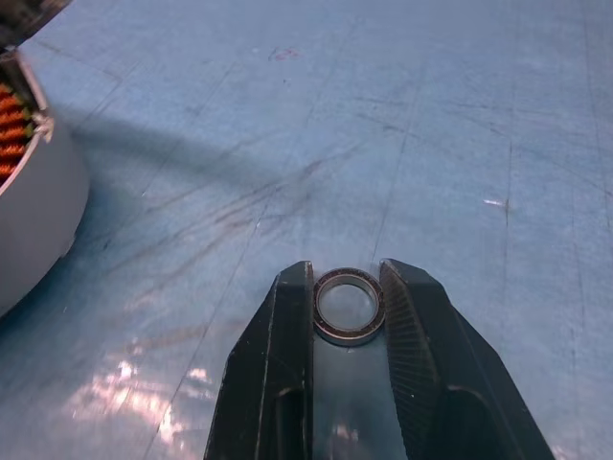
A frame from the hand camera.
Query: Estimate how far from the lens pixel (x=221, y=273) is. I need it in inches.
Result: Close to 4.3 in.
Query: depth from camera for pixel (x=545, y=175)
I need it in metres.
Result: Its depth is about 0.134 m.
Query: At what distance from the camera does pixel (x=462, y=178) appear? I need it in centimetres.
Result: About 13.2 cm.
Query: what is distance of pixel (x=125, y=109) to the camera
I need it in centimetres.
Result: Around 14.4 cm.
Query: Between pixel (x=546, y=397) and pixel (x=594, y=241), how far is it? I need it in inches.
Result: About 2.2 in.
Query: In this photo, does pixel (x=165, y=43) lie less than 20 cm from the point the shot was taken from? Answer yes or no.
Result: yes
